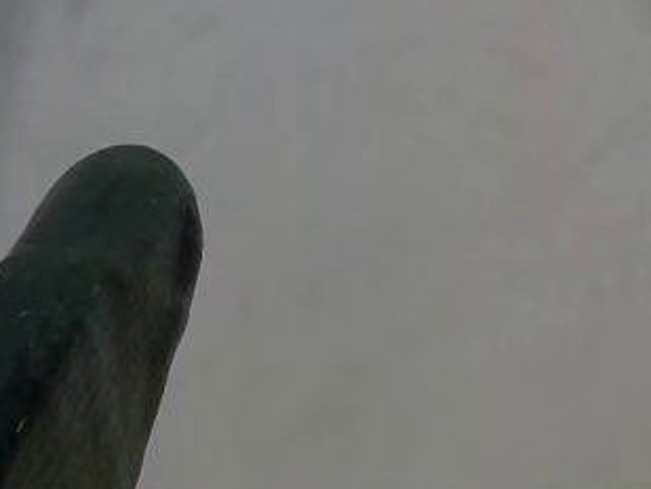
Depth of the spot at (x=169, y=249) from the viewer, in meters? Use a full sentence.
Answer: Relative to the camera, the spot at (x=169, y=249) sits at a depth of 0.091 m.
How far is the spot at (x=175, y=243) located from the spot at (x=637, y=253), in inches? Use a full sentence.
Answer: The segment joining the spot at (x=175, y=243) and the spot at (x=637, y=253) has a length of 18.0 in.
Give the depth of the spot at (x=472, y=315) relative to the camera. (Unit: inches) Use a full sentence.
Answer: The spot at (x=472, y=315) sits 17.6 in from the camera.
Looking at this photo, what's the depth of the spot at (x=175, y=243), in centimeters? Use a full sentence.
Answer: The spot at (x=175, y=243) lies at roughly 9.4 cm from the camera.
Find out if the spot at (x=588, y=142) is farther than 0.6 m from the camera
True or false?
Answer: false
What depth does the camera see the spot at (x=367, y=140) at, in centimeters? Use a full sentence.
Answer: The distance from the camera to the spot at (x=367, y=140) is 33.7 cm.
